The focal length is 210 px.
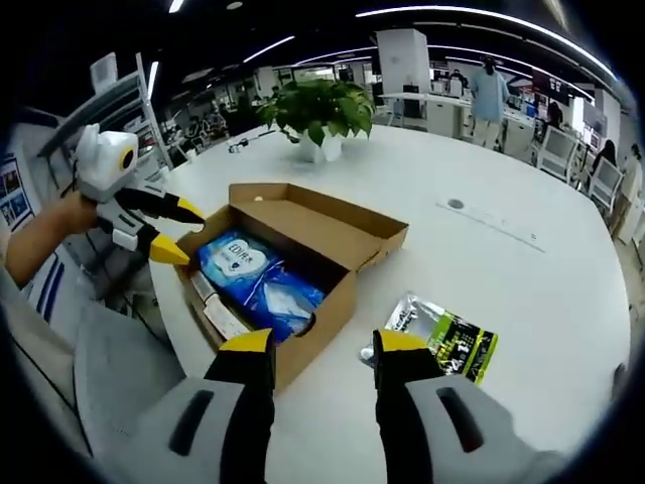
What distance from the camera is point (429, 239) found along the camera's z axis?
1.155 ft

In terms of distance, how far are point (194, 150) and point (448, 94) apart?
5146 millimetres

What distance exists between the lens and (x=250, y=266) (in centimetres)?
31.7

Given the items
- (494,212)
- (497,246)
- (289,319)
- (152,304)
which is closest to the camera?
(289,319)

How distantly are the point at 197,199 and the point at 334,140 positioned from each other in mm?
531

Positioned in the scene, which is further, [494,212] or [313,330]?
[494,212]

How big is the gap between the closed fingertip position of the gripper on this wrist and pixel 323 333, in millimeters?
103

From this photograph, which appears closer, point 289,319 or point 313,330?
point 313,330

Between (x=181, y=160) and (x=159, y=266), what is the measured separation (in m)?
4.842

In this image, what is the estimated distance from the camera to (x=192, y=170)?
101.9 centimetres

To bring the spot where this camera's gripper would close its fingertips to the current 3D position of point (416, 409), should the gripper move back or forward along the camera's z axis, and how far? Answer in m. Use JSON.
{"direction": "back", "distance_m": 0.085}

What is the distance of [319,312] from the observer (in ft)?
0.638

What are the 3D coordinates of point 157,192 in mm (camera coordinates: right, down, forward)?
(-217, -61, 212)

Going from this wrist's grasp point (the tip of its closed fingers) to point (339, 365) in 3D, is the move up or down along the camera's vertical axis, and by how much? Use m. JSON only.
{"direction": "down", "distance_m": 0.098}

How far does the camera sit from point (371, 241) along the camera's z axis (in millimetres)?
335

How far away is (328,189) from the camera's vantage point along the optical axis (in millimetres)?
540

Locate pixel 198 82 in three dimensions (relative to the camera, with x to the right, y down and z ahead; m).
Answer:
(-3.672, -4.589, 4.141)

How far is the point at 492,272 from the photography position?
0.270 meters

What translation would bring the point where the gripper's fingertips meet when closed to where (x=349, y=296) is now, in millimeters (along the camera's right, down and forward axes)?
(18, 12, 108)

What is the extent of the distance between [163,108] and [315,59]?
4753mm

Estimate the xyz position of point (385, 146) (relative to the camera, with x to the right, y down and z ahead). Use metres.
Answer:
(0.238, -0.351, 0.737)

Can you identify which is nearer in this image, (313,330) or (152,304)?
(313,330)

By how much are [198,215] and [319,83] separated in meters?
0.494

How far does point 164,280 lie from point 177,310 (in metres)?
0.115

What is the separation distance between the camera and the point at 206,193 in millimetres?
697

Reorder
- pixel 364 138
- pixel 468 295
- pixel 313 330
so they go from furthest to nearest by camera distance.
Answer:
pixel 364 138 > pixel 468 295 > pixel 313 330

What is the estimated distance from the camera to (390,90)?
166.84 inches
